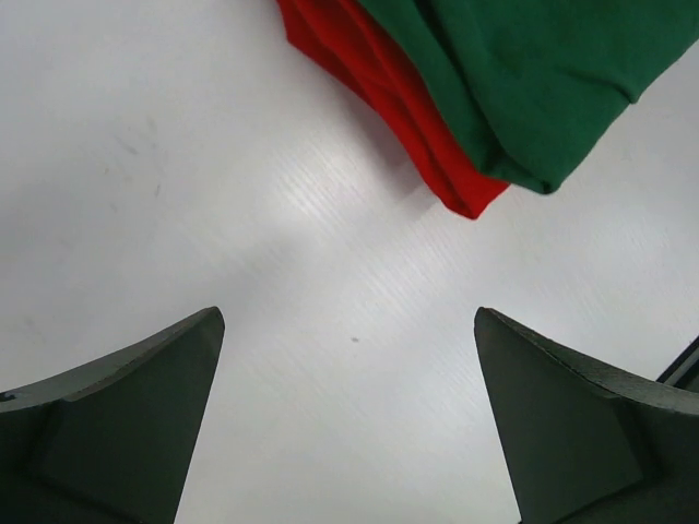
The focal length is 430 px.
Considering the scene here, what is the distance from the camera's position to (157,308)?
0.285 m

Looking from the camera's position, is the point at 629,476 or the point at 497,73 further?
the point at 497,73

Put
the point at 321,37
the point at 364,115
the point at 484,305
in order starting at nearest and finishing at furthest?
the point at 321,37 < the point at 364,115 < the point at 484,305

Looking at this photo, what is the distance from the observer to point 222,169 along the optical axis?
282mm

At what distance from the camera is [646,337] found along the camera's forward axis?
42.6cm

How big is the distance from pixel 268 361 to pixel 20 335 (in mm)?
156

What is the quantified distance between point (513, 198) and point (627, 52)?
132 mm

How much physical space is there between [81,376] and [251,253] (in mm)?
212

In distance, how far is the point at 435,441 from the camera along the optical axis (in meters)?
0.370

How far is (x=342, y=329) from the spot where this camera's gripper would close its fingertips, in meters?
0.179

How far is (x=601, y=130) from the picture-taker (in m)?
0.249

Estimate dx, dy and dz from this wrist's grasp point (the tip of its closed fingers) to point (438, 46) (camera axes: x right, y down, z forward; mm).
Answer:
(46, -131, 68)

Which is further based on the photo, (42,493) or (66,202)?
(66,202)

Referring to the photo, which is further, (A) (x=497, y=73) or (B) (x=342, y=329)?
(B) (x=342, y=329)

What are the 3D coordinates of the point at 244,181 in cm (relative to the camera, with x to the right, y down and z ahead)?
(-7.3, -5.8, 28.8)

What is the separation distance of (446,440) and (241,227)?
0.823 ft

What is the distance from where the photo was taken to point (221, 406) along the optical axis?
0.309 meters

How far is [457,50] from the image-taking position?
0.217 m

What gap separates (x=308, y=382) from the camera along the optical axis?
1.067 ft

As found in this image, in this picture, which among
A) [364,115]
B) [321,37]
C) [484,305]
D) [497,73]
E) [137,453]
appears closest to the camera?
[137,453]

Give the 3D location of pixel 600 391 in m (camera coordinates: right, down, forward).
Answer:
(0.045, 0.022, 0.078)

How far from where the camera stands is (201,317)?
0.444ft

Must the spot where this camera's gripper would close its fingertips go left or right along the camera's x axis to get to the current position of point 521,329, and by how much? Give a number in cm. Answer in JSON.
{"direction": "right", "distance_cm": 5.0}

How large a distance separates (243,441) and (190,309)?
108 mm

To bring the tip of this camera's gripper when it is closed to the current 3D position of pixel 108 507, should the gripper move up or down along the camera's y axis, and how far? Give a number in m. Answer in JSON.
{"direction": "down", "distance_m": 0.029}

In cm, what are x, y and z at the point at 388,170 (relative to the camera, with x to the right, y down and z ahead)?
(2.7, -7.2, 31.6)

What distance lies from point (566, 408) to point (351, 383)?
0.853 ft
